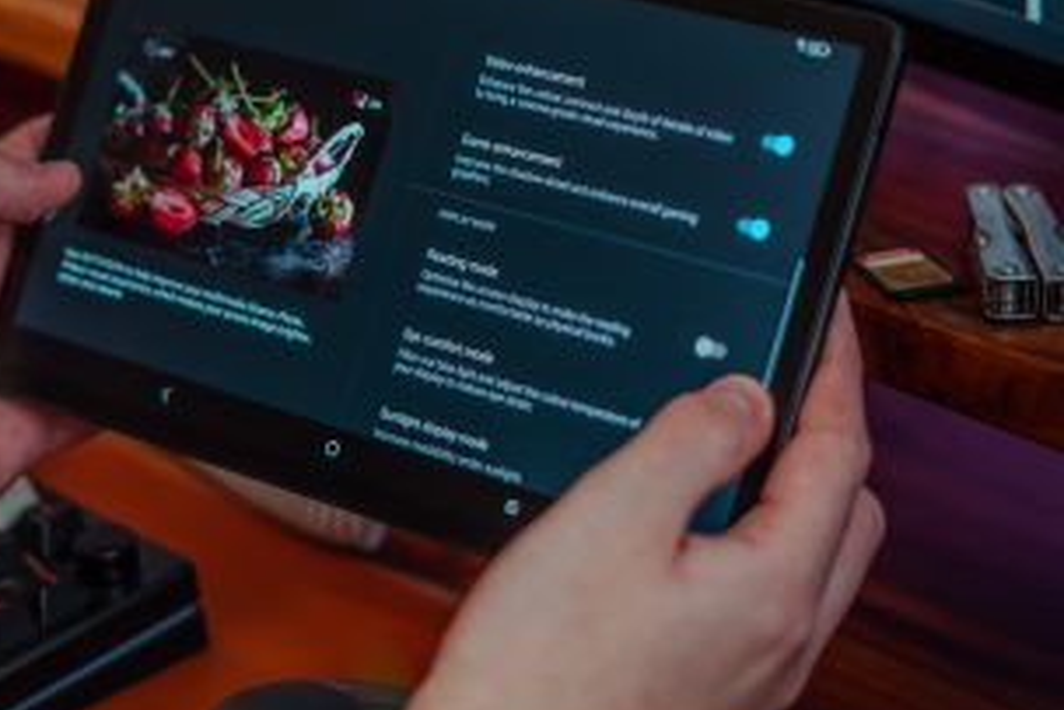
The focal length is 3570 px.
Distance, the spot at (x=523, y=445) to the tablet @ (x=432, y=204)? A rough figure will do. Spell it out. Seventy-eight millimetres.
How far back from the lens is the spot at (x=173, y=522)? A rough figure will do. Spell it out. One thousand two hundred six millimetres.
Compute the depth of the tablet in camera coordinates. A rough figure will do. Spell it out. One thousand thirty-seven millimetres.
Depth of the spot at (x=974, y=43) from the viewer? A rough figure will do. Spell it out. One thousand ninety-three millimetres.
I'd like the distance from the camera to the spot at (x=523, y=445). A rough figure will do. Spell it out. One thousand nine millimetres.
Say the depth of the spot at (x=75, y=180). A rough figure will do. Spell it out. One thousand eighty-seven millimetres.
